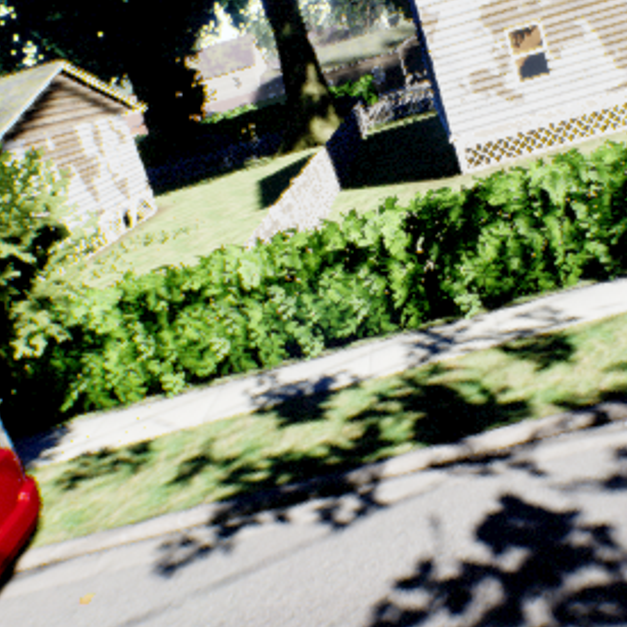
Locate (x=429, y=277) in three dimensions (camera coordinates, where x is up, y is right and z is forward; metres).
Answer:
(0.57, 1.73, 10.58)

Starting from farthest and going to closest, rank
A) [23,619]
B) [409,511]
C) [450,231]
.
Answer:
1. [450,231]
2. [23,619]
3. [409,511]

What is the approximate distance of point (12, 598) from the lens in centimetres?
800

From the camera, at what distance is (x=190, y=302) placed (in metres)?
11.7

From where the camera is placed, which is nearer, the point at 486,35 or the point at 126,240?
the point at 486,35

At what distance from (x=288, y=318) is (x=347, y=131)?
20.2 meters

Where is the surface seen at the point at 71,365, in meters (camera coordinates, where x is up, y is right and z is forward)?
(-0.66, -3.43, 11.43)

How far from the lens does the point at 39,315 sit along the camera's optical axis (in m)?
8.59

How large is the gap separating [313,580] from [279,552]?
610 mm

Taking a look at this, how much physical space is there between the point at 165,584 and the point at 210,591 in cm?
56

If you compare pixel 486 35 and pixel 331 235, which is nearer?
pixel 331 235

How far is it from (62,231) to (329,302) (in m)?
3.59

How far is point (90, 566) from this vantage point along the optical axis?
26.3 ft

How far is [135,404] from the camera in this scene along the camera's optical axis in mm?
11439

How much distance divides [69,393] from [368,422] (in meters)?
6.11

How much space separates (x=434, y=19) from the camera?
1840cm

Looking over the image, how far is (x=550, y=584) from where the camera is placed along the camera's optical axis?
18.0ft

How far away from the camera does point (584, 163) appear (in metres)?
9.78

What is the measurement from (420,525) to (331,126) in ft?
112

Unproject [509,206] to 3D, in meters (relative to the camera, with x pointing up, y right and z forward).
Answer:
(1.48, 2.71, 9.65)

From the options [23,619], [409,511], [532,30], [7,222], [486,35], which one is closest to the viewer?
[409,511]

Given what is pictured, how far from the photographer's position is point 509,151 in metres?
19.5

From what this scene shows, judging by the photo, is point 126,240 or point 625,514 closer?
point 625,514
